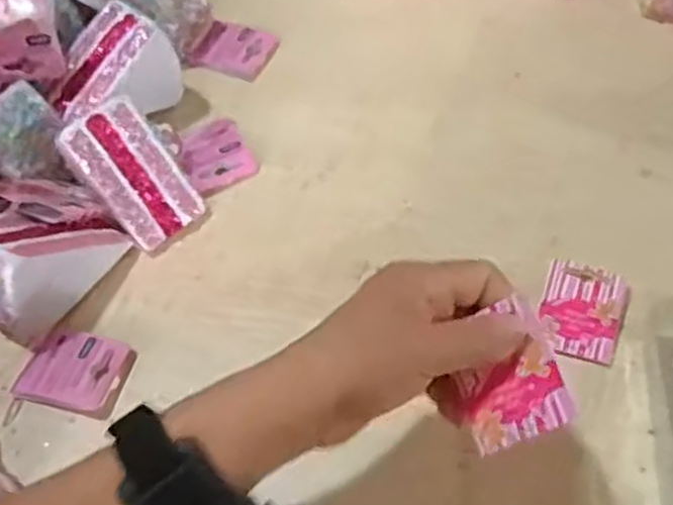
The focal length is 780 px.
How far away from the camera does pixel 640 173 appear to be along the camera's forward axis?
19.84 inches

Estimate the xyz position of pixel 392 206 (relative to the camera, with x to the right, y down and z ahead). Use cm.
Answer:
(3.7, -2.9, 50.6)

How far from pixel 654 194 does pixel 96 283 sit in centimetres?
35.1

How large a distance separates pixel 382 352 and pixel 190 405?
0.080m

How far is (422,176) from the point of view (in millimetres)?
518

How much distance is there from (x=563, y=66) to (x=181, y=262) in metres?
0.306

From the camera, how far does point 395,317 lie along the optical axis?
31.6 centimetres

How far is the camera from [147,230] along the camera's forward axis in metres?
0.489

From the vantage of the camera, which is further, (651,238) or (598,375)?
(651,238)

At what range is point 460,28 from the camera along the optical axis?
59.8cm

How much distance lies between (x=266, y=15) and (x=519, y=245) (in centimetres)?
28.0

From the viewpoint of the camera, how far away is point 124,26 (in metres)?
0.516

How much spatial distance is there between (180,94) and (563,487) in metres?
0.362

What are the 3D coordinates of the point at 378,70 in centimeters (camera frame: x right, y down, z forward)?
(3.2, -13.3, 58.1)

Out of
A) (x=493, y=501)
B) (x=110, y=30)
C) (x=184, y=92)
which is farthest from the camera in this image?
(x=184, y=92)

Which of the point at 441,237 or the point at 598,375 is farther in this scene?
the point at 441,237

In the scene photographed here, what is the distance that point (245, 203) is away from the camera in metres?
0.510

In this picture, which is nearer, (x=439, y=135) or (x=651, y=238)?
(x=651, y=238)

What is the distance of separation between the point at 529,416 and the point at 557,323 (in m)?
0.127

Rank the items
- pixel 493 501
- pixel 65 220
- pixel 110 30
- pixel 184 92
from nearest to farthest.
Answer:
pixel 493 501
pixel 65 220
pixel 110 30
pixel 184 92

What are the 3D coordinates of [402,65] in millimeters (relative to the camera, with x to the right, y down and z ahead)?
(50, -137, 582)

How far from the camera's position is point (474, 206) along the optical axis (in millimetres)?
502

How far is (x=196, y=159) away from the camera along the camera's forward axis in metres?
0.528
